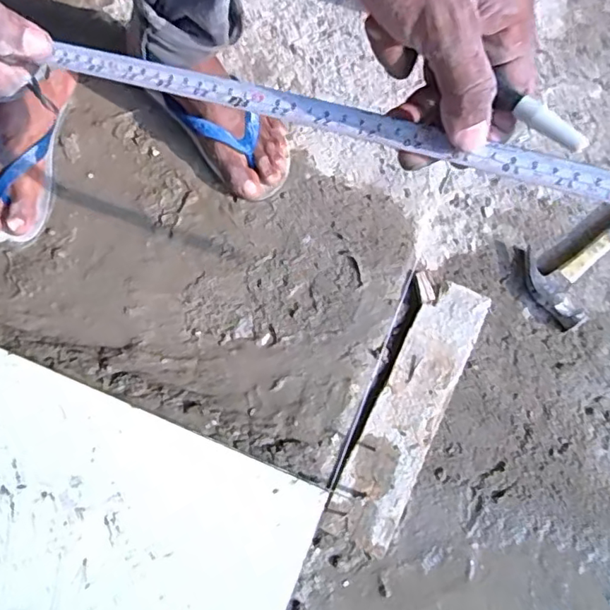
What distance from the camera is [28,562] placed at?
50.6cm

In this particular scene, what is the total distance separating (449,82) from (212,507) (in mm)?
433

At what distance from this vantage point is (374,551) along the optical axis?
554 mm

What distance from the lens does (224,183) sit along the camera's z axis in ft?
2.18

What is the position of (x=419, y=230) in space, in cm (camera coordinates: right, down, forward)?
(13.6, -8.8, 64.4)

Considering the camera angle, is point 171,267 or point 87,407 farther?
point 171,267

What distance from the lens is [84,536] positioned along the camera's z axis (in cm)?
51.3

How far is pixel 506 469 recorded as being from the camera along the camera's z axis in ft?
1.91

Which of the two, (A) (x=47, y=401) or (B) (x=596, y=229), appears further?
(B) (x=596, y=229)

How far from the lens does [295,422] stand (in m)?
0.58

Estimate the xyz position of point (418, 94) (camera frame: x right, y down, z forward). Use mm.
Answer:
(62, -115, 298)

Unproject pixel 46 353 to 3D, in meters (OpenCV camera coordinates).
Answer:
(-0.281, 0.053, 0.591)

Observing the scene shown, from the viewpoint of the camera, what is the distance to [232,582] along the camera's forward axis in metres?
0.50

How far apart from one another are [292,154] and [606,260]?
0.40 meters

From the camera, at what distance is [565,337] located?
2.033ft

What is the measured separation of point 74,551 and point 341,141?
534mm

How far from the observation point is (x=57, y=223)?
661mm

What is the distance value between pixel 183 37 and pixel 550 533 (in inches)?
24.85

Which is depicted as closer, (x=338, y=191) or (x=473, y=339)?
(x=473, y=339)

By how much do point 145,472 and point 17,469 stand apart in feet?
0.41

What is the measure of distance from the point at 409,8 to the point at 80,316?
0.51m
